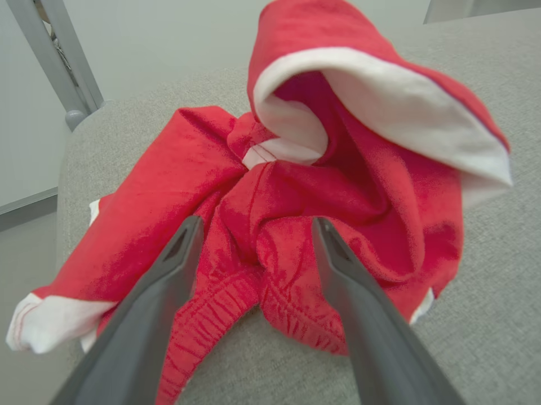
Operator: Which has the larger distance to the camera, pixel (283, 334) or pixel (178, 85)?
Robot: pixel (178, 85)
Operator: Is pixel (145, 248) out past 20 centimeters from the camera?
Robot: no
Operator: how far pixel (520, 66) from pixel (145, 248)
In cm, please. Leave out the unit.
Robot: 42.8
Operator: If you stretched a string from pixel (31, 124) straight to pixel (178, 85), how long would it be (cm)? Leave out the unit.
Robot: 40.3
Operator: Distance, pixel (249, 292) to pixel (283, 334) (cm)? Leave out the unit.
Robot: 2.6
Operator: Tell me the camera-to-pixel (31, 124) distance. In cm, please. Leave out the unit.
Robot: 50.0
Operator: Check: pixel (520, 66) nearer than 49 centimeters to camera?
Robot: yes
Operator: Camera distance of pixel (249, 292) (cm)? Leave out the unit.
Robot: 13.3
